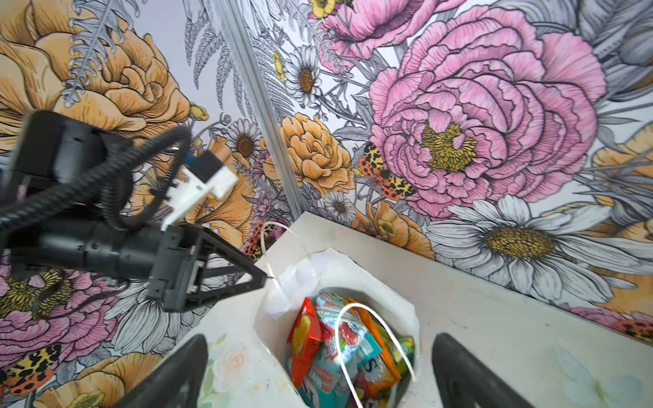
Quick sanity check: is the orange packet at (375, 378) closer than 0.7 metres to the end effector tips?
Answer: Yes
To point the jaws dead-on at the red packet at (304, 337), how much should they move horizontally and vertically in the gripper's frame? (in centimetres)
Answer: Left 2.6 centimetres; down 22.8 centimetres
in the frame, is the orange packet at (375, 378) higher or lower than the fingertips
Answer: Lower
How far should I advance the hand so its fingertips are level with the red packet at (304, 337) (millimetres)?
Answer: Approx. 172 millimetres
